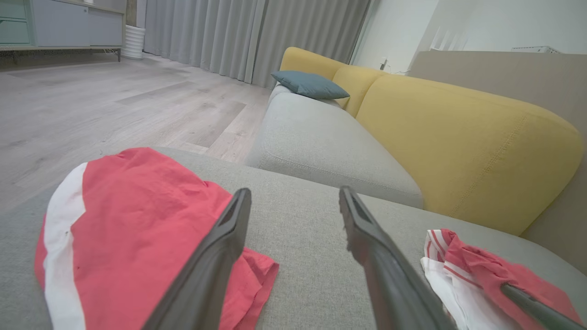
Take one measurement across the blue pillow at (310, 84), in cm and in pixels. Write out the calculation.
Actual size ≈ 64.0 cm
Edge pixels: (271, 74), (349, 95)
Size in the image = √((349 − 271)² + (95 − 74)²) = 81 px
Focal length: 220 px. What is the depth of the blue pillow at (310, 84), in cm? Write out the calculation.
Depth = focal length × actual size ÷ size in the image = 220 × 64.0 ÷ 81 = 173.8 cm
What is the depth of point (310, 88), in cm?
159.5
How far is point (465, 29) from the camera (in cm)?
150.5
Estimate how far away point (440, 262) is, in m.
0.298
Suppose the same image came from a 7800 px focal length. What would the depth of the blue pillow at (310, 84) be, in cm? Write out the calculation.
Depth = focal length × actual size ÷ size in the image = 7800 × 64.0 ÷ 81 = 6163.0 cm
